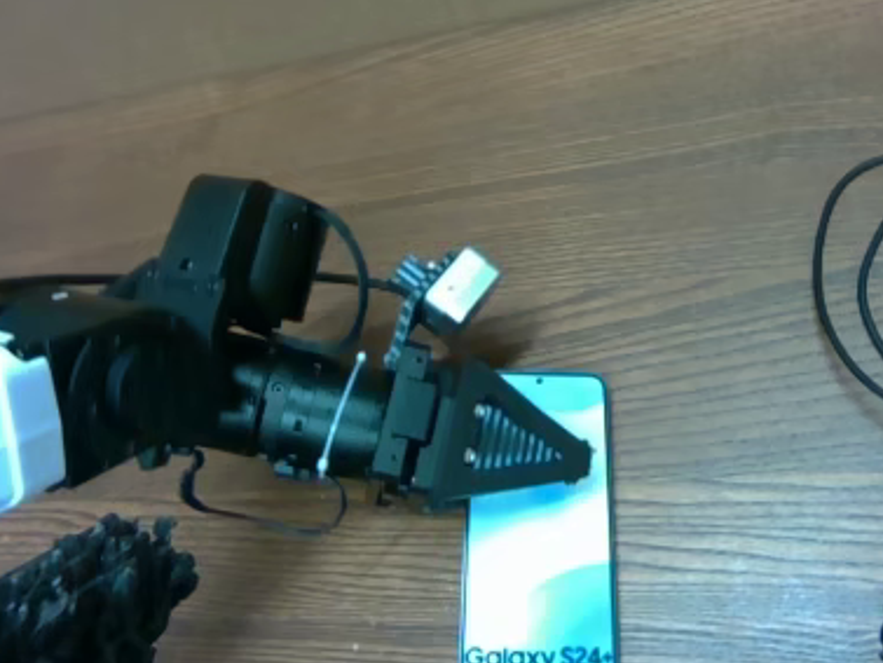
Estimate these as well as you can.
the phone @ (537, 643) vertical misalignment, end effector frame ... 246 millimetres down
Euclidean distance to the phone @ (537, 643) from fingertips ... 314 millimetres
